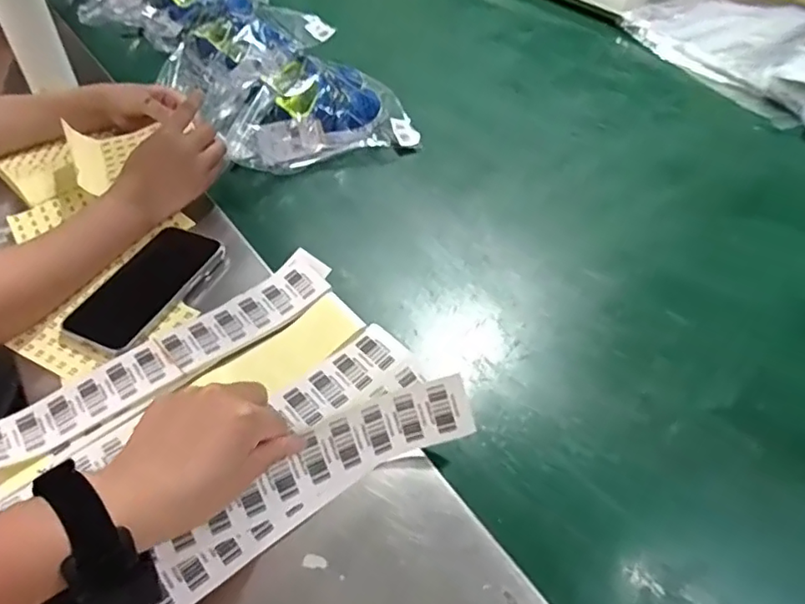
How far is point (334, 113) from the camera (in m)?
0.745
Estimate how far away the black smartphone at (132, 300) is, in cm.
56.4
